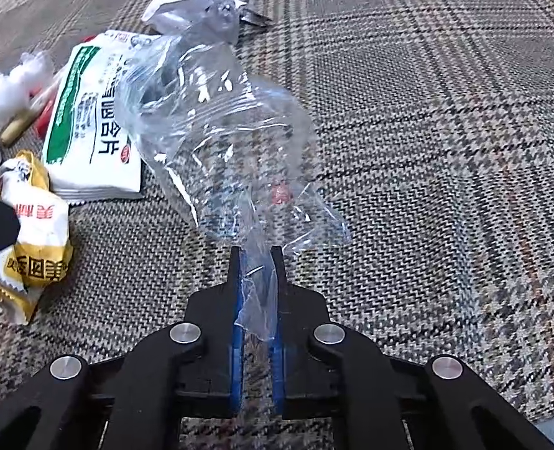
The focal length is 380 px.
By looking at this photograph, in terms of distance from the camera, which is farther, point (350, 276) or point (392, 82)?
point (392, 82)

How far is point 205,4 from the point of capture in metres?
0.217

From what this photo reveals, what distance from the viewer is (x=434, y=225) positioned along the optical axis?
0.485 ft

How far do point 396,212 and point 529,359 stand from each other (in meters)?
0.083

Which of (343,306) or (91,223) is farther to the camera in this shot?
(91,223)

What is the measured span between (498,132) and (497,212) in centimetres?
4.8

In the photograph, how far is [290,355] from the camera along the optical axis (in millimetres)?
81

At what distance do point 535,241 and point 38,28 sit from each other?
1.663ft

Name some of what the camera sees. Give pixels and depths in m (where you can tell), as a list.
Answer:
- plaid counter [470, 143]: 0.165 m
- clear plastic bag [215, 143]
- white-green packet [94, 125]: 0.181 m

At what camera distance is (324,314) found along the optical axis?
0.094 metres

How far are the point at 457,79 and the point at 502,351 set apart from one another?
0.146m

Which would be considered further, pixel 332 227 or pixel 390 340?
pixel 332 227

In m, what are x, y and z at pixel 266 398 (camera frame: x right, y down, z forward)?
(-0.003, 0.062, 0.126)

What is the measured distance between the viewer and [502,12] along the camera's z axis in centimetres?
21.5

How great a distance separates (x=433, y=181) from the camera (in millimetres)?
158

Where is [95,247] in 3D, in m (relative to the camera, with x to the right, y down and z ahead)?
(-0.087, 0.013, 0.171)

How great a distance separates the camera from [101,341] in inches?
5.72

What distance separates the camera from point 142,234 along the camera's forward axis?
0.171m
